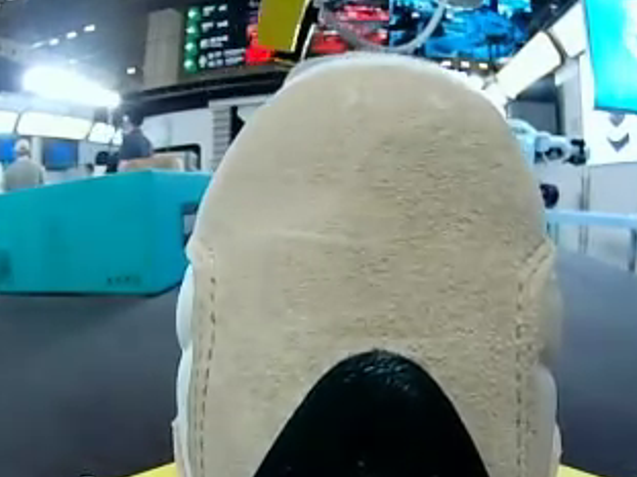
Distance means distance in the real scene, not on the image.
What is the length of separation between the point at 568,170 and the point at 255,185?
5.37 metres

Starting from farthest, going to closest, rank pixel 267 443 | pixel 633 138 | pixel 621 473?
1. pixel 633 138
2. pixel 621 473
3. pixel 267 443

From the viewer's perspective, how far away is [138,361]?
0.27 metres

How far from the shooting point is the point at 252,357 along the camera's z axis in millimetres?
72

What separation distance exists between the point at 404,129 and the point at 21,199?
22.82 inches

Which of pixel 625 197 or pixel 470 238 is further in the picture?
pixel 625 197

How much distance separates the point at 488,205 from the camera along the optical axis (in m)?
0.07

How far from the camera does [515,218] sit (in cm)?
7.2

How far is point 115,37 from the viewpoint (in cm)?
594.0

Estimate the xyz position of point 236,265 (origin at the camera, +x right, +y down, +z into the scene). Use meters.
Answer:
(-0.015, 0.005, 0.076)

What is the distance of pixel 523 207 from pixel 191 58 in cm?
736.0

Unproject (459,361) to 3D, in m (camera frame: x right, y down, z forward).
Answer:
(0.024, 0.020, 0.068)

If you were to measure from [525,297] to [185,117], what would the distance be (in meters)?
7.50

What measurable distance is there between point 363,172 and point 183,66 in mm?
7347

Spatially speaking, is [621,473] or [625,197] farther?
[625,197]

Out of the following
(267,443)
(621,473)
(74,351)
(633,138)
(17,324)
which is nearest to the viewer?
(267,443)

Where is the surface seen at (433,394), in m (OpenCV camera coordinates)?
(0.018, 0.025, 0.064)

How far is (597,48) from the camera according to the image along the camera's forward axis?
3.760 feet

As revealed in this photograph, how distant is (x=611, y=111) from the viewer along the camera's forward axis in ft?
3.86

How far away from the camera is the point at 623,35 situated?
1.09 m

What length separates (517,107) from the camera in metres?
5.43

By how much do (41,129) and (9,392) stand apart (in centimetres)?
635.8

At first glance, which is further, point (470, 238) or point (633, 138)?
point (633, 138)
